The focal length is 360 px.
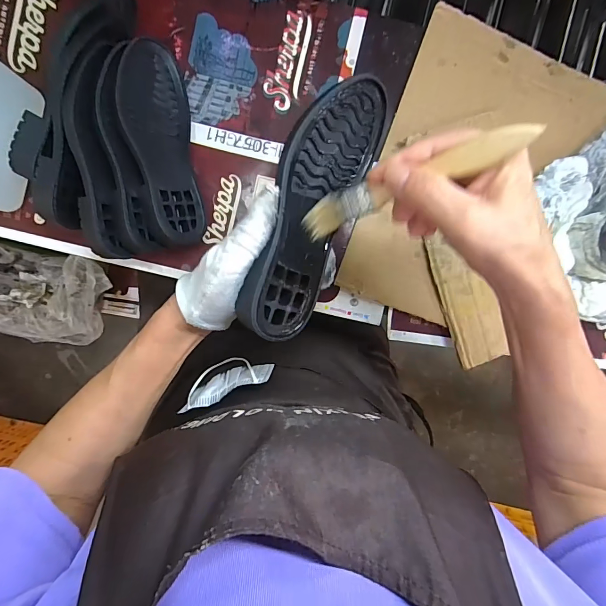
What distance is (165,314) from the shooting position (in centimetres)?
27.7

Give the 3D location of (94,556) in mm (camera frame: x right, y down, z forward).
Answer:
(-97, 118, 169)

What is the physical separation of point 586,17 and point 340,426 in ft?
1.92

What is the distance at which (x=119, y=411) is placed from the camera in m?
0.29

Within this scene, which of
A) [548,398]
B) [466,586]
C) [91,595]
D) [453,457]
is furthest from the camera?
[453,457]

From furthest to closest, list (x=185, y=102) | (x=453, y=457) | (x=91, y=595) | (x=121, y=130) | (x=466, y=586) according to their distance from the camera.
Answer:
(x=453, y=457)
(x=185, y=102)
(x=121, y=130)
(x=466, y=586)
(x=91, y=595)

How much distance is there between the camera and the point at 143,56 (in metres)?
0.35

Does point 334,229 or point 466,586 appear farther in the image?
point 334,229

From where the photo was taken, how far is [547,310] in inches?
8.89

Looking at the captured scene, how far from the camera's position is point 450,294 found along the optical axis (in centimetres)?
39.5

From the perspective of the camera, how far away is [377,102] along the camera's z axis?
0.27 m

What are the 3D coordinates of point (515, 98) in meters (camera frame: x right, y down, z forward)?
(0.234, -0.225, 0.399)

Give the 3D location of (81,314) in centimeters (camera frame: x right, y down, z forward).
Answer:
(-57.7, 3.0, 94.4)

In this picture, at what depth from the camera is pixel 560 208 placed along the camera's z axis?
15.15 inches

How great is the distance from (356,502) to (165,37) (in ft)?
1.53

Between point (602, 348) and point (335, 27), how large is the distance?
480 millimetres

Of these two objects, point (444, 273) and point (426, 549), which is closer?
point (426, 549)

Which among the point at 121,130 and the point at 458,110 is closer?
the point at 121,130

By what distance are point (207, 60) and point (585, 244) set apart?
0.44 m

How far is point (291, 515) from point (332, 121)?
0.24 m

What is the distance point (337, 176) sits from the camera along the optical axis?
0.28 metres

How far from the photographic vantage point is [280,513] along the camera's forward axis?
0.16m

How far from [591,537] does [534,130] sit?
0.27m
